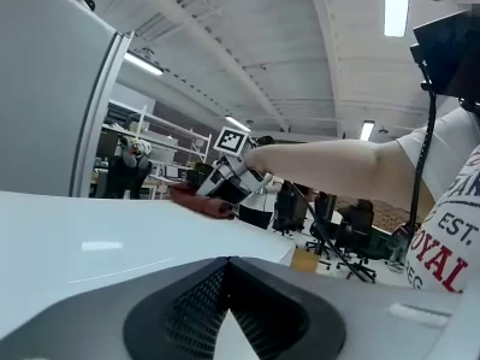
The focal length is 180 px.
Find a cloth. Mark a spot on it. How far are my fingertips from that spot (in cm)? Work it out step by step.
Where the fingertips would meet: pixel (235, 257), depth ≈ 11.0 cm
Cloth: pixel (181, 194), depth ≈ 42.1 cm
Ahead = object depth − fingertip depth = 42.1 − 11.0 = 31.1 cm
Right of the fingertips ≈ -10.8 cm
Down from the fingertips ≈ -0.5 cm
Total distance = √(ahead² + right² + down²) = √(31.1² + (-10.8)² + (-0.5)²) = 32.9 cm
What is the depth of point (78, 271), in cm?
10.9
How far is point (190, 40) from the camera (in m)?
2.34
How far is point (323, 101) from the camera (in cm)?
323.0
